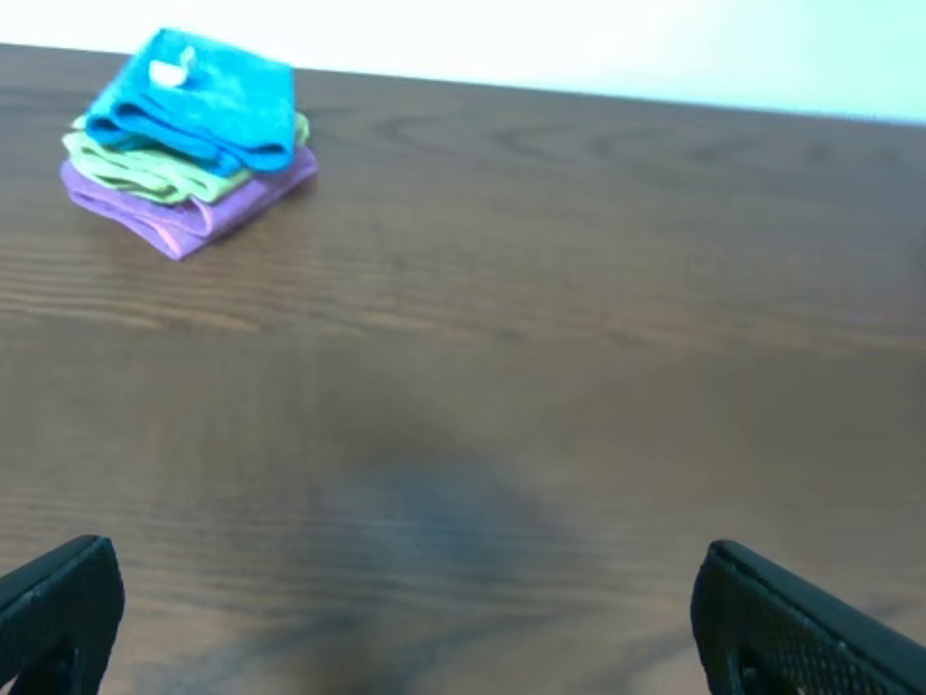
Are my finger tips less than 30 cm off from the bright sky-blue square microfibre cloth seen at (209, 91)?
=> no
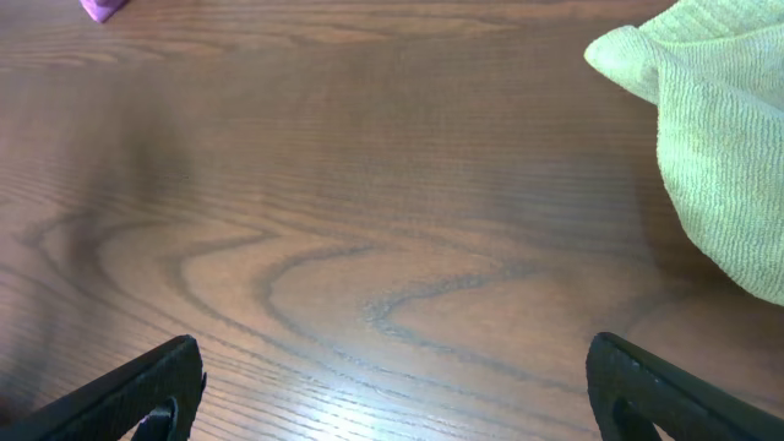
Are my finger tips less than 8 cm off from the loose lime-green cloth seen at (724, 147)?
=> no
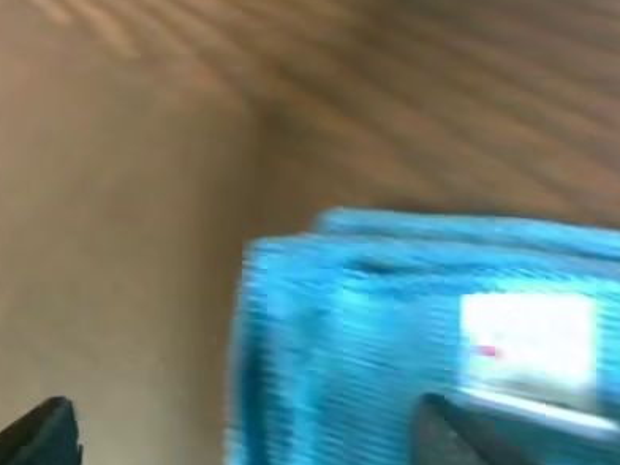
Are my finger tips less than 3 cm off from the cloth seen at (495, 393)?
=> no
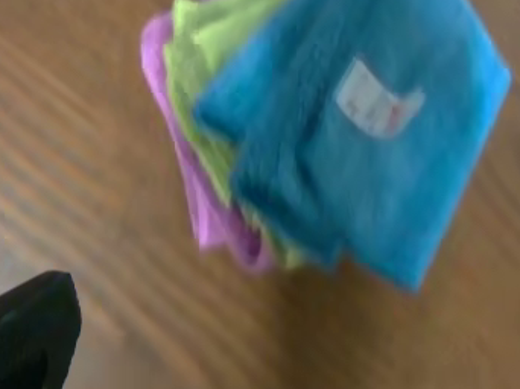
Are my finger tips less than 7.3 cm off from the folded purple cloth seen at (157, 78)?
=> no
